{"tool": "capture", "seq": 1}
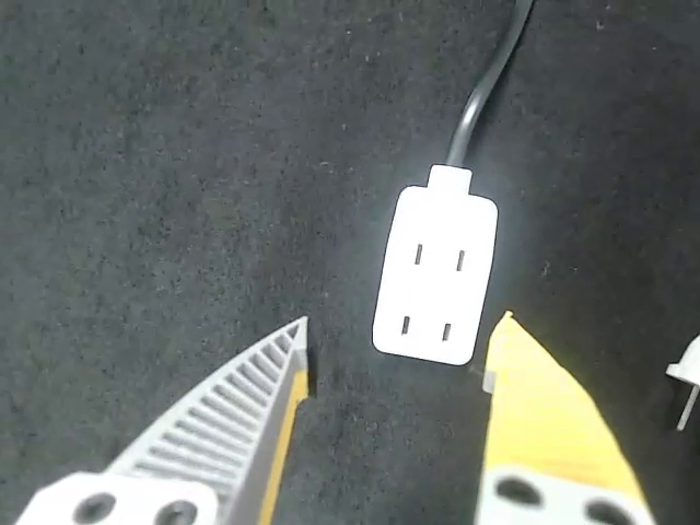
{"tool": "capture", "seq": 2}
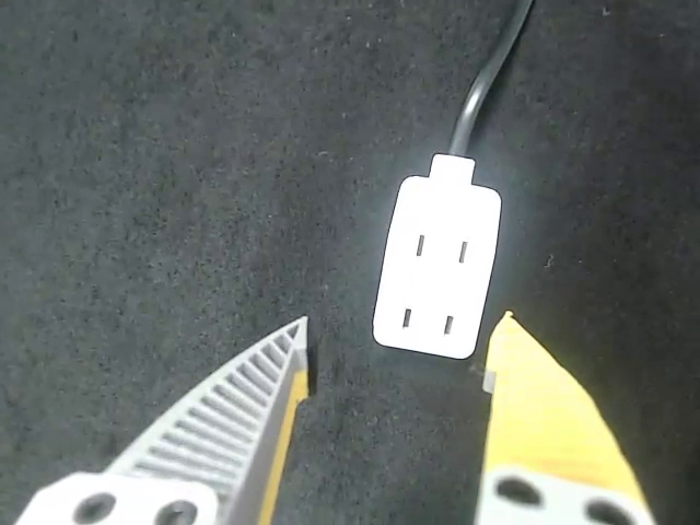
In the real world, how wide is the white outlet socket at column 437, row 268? Around 2.9 centimeters across.
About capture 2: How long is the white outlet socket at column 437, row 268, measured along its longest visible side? Around 5.6 centimeters, longest side.
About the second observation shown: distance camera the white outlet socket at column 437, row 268 The white outlet socket at column 437, row 268 sits about 13.6 centimeters away.
